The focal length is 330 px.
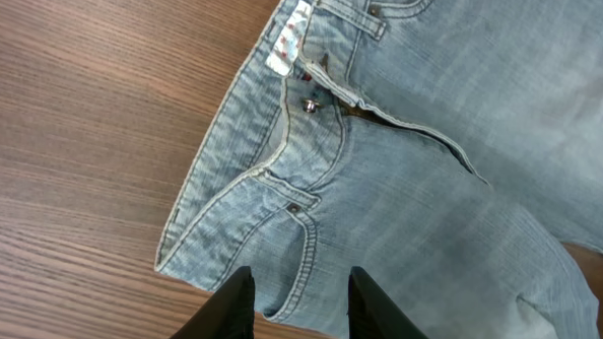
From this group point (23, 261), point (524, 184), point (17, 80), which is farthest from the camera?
point (524, 184)

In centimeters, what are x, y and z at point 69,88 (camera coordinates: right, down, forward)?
(-15.4, -5.4, 21.8)

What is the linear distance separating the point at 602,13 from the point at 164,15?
0.345 meters

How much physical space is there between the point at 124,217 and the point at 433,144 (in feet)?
0.783

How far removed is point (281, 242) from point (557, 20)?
11.20 inches

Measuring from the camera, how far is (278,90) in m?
0.230

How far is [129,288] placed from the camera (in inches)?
10.13

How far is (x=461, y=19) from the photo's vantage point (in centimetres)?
24.8

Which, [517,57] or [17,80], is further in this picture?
[517,57]

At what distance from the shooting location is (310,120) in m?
0.225

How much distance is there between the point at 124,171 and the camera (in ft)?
0.774

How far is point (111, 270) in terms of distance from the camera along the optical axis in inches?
9.90

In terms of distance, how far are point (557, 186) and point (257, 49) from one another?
292mm

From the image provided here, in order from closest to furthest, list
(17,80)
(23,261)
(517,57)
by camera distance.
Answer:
(17,80)
(23,261)
(517,57)

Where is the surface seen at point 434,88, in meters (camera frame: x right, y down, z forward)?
(0.105, -0.064, 0.258)

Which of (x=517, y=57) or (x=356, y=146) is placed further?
(x=517, y=57)

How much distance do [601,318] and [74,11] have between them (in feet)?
1.790

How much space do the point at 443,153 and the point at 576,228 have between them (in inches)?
7.05

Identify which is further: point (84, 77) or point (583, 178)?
point (583, 178)

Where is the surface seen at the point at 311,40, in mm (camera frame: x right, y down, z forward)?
(7, -90, 227)

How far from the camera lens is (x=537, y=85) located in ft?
0.895

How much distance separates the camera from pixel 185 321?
272 millimetres

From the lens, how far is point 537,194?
0.296 metres
